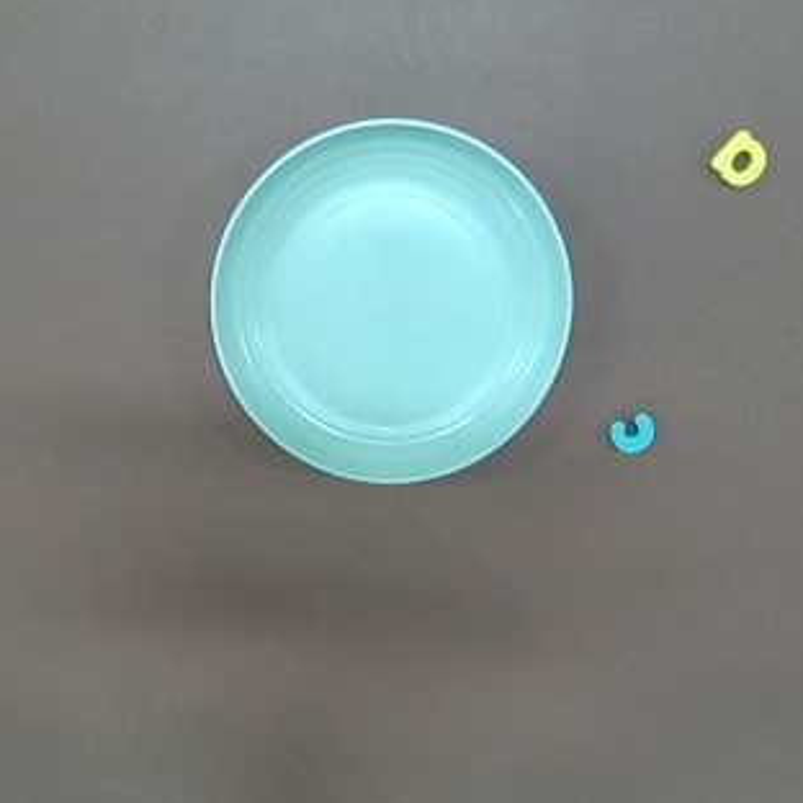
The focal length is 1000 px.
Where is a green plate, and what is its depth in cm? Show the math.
Location: (392, 279)
Opposite edges: (391, 119), (391, 482)
Apparent size = 482 − 119 = 363 px
True size ≈ 19.6 cm
Depth = focal length × true size / apparent size = 1000 × 19.6 / 363 = 54.0 cm
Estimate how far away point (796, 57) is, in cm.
51.8
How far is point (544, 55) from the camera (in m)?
0.52
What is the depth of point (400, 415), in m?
0.58
